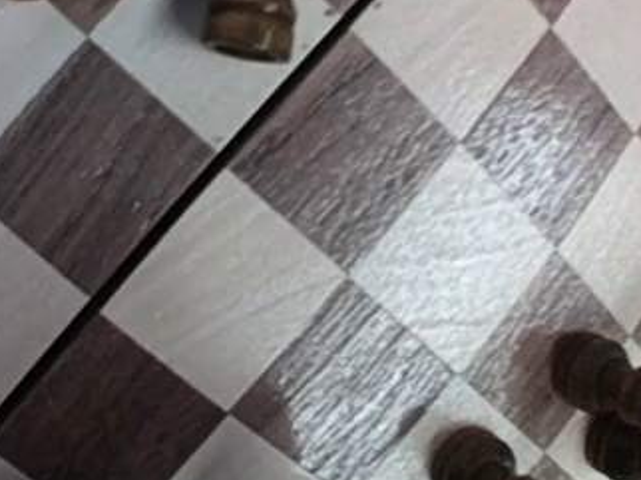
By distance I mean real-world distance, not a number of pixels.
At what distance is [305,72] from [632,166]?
0.071m

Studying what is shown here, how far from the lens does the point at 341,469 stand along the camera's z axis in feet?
0.388

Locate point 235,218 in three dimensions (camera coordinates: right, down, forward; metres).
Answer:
(-0.013, -0.003, 0.107)

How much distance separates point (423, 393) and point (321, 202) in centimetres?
4.0

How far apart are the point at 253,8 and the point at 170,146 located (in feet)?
0.085

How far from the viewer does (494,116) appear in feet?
0.390

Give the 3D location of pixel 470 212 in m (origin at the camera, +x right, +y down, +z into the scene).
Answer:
(0.027, -0.005, 0.119)

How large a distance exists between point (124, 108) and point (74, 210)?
1.8cm

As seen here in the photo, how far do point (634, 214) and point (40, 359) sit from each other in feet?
0.382

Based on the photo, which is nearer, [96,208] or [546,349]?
[96,208]

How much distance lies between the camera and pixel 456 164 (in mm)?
118

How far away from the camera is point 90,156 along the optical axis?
100 millimetres

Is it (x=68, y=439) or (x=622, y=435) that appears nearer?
(x=68, y=439)

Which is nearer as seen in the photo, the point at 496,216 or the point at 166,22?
the point at 166,22

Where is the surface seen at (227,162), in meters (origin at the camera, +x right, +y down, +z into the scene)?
(-0.015, -0.012, 0.106)

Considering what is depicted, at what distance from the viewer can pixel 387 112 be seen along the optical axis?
11.2 centimetres

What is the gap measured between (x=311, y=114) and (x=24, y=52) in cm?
4.7

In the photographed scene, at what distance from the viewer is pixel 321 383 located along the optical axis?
11.5cm

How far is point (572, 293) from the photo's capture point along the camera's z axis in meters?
0.129

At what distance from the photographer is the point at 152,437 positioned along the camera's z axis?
0.107 metres

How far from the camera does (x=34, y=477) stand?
0.102m
